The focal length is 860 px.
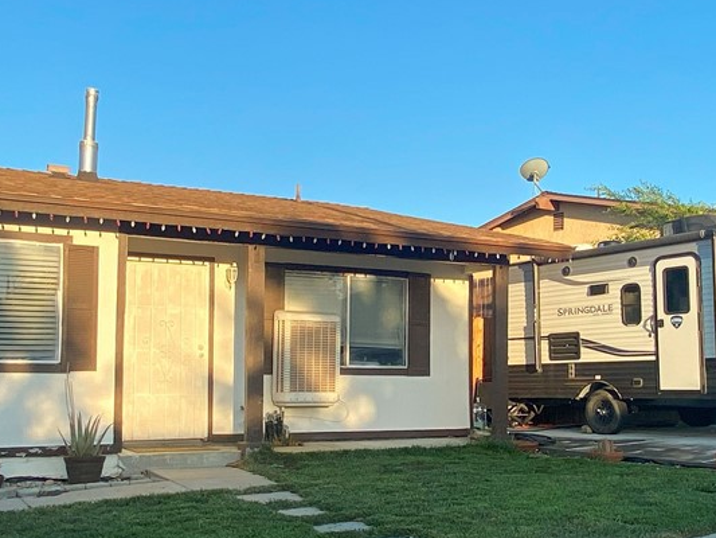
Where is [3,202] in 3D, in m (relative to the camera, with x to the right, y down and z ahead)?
(-3.39, -0.62, 8.45)

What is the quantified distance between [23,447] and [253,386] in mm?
2509

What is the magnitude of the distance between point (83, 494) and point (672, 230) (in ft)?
33.1

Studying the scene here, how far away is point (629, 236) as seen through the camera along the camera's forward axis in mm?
21138

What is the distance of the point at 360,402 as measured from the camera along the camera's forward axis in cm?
1121

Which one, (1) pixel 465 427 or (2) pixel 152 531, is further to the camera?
(1) pixel 465 427

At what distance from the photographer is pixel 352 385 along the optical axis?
36.6ft

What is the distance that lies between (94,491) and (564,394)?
883 cm

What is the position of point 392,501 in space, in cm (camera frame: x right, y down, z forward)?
(31, 203, 734)

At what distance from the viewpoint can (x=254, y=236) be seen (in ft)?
33.5

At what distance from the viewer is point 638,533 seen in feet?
20.1

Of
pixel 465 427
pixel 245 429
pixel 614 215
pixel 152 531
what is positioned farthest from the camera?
pixel 614 215

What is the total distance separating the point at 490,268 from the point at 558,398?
3.85 meters

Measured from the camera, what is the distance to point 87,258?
9353 mm

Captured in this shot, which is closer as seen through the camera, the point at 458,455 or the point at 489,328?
the point at 458,455

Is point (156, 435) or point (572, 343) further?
point (572, 343)

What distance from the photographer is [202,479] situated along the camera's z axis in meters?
8.58

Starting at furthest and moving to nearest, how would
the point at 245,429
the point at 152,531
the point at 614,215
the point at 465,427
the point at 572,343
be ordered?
the point at 614,215, the point at 572,343, the point at 465,427, the point at 245,429, the point at 152,531

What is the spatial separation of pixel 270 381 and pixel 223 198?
281 centimetres

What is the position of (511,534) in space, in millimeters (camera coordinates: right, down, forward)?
(1107, 1920, 6023)

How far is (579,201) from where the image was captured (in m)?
22.4

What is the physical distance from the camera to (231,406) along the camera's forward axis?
1063 centimetres

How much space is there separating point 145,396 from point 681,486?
6.06 m
